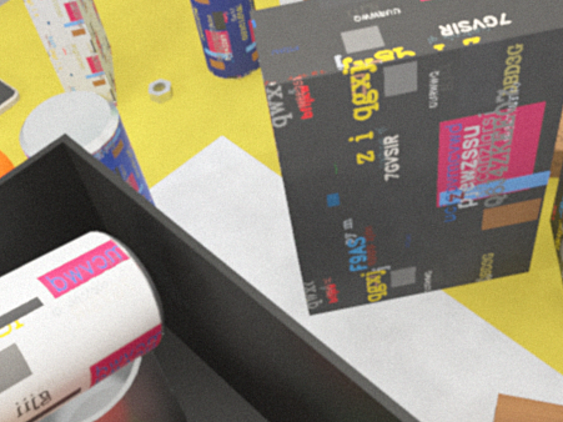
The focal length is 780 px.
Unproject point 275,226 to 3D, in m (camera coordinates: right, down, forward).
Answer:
(-0.005, 0.012, 0.591)

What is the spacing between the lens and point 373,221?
46.8cm

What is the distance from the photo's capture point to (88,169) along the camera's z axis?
16.77 inches

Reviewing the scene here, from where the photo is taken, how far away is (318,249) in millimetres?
480

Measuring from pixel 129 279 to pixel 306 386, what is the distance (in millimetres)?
98

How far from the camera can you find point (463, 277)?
528mm

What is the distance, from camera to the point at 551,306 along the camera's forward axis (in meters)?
0.518

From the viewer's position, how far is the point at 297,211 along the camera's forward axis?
1.478ft

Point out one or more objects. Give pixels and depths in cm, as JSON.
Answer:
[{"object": "can", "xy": [9, 353], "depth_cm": 32.7}, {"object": "nut", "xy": [160, 91], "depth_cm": 69.4}]

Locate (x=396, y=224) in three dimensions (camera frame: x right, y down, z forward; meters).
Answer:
(0.070, 0.008, 0.473)

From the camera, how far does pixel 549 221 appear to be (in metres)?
0.561

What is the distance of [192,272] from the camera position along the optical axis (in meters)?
0.397
